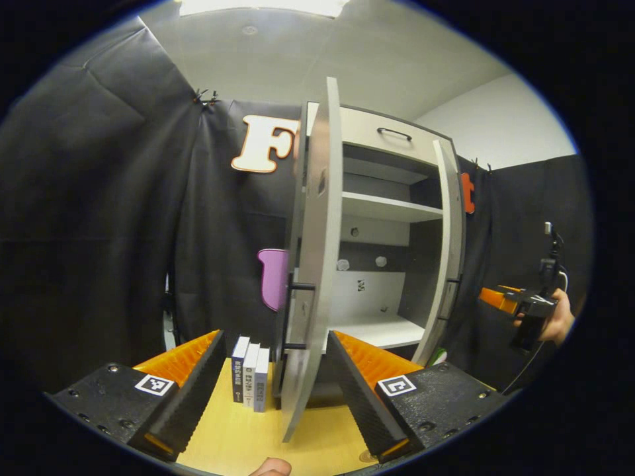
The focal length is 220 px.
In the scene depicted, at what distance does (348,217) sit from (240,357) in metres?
0.632

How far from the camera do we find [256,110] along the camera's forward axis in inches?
29.76

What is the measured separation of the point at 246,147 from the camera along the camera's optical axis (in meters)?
0.740

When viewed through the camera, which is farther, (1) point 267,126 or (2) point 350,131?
(1) point 267,126

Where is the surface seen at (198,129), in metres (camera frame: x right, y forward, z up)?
(-0.478, 0.685, 0.540)

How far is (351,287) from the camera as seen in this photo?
76.5cm

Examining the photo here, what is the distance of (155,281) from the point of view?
1.703ft

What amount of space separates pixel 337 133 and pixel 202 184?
26.76 inches

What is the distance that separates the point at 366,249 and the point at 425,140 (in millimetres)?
490

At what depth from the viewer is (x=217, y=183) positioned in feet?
2.403

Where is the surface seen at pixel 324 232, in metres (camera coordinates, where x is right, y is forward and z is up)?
(0.007, 0.219, 0.007)

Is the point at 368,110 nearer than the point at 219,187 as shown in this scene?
Yes

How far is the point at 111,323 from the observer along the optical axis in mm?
291

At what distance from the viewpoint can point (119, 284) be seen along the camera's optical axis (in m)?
0.343

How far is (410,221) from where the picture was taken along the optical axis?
0.781 metres

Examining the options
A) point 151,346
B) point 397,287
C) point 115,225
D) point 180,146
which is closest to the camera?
point 115,225

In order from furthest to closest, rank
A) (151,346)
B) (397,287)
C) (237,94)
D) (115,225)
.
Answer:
(237,94)
(397,287)
(151,346)
(115,225)

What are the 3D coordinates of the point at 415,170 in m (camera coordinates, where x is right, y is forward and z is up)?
(0.342, 0.630, 0.255)

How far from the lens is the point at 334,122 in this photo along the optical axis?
0.222 meters

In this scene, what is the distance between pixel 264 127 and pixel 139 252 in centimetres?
72.2

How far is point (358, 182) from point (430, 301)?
1.821 ft

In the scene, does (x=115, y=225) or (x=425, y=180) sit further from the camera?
(x=425, y=180)

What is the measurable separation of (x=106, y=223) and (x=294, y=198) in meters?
0.453
